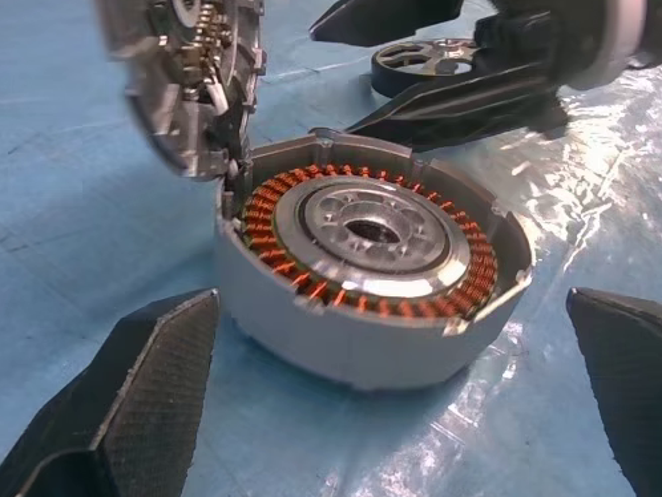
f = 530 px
the point at (327,57) z-depth: 0.32 m
the point at (415,483) z-depth: 0.13 m
camera-to-point at (72,409) distance: 0.06 m
distance the point at (415,483) to the point at (352,335): 0.04 m
spatial distance the point at (426,316) to the point at (72,409): 0.08 m
